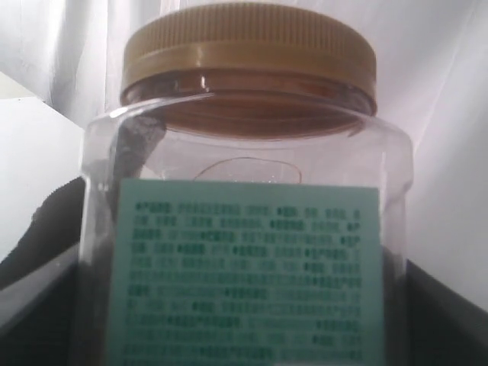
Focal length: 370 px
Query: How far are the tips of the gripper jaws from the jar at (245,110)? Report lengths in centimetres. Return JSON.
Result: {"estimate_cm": 5.5}
